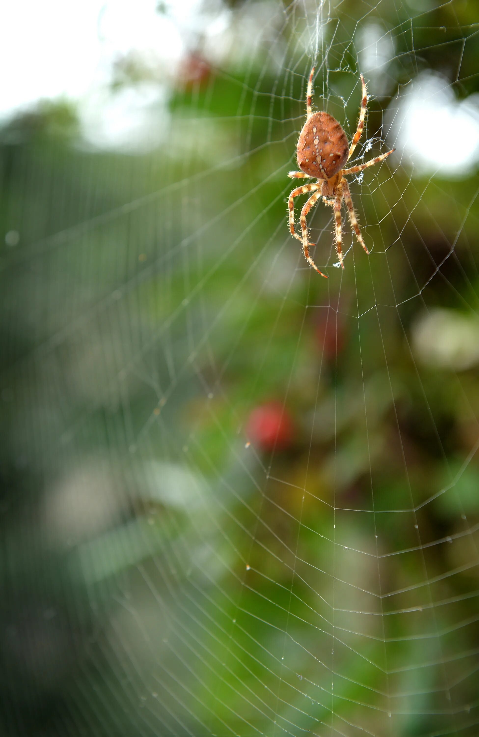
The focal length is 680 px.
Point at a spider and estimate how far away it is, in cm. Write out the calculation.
Location: (327, 171)
Edge pixels: (314, 68), (321, 276)
Apparent size = √((321 - 314)² + (276 - 68)²) = 208 px
Actual size ≈ 3.8 cm
Depth = focal length × actual size / apparent size = 680 × 3.8 / 208 = 12.4 cm
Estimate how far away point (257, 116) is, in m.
0.13
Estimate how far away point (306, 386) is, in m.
0.12
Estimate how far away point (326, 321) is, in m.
0.12
